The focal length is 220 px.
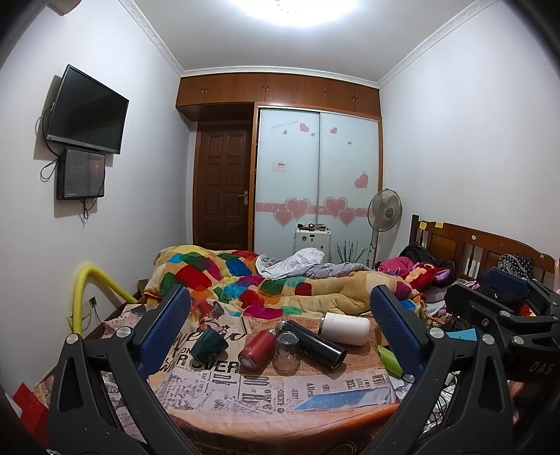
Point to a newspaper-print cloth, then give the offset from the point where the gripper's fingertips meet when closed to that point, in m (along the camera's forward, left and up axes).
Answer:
(245,385), offset (0.256, 0.080, -0.330)

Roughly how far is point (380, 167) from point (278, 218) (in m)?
1.42

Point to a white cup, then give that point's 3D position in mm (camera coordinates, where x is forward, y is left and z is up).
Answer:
(345, 328), at (514, -174, -277)

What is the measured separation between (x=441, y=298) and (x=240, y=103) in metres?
2.69

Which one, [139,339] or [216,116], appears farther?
[216,116]

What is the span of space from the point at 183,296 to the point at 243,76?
2805 mm

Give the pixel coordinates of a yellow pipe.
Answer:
[78,294]

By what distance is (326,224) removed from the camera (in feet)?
8.12

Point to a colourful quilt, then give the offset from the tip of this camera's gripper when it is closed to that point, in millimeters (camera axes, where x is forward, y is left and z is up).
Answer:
(245, 277), offset (1046, 197, -254)

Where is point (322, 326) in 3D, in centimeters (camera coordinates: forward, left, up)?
(53.7, -11.4, -27.5)

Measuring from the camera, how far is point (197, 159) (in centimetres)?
291.5

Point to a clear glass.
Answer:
[287, 354]

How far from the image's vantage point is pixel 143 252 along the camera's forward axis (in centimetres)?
179.4

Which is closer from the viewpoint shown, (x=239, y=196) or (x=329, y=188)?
(x=329, y=188)

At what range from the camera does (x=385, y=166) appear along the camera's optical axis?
230.9 cm

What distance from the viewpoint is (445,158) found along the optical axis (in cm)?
125.2

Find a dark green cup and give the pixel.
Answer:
(209, 345)

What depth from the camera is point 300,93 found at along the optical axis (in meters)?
2.22

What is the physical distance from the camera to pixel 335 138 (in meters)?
2.35

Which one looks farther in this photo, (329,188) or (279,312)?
(329,188)

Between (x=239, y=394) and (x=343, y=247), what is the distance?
229.9cm

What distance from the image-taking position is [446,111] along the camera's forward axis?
43.93 inches

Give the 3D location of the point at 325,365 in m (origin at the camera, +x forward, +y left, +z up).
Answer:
(0.455, -0.114, -0.356)
